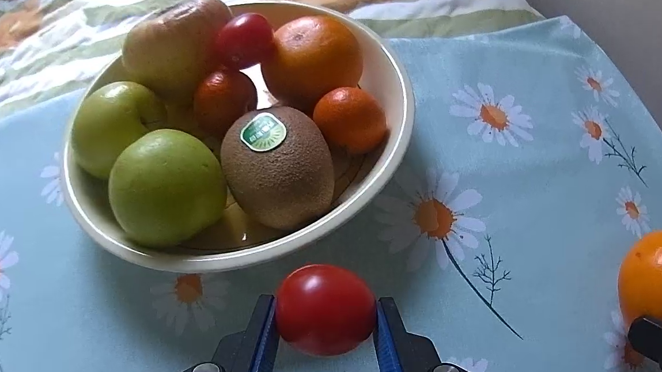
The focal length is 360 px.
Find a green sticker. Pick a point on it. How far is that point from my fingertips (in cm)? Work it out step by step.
Where the fingertips would meet: at (327, 307), depth ~ 13.1 cm
Green sticker: at (264, 132), depth ~ 14.9 cm
Ahead = object depth - fingertip depth = 14.9 - 13.1 = 1.8 cm
Right of the fingertips ~ -2.7 cm
Down from the fingertips ~ -7.0 cm
Total distance = sqrt(ahead**2 + right**2 + down**2) = sqrt(1.8**2 + (-2.7)**2 + (-7.0)**2) = 7.7 cm
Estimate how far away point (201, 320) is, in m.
0.153
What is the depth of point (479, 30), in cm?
53.6
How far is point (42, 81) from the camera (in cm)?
51.9
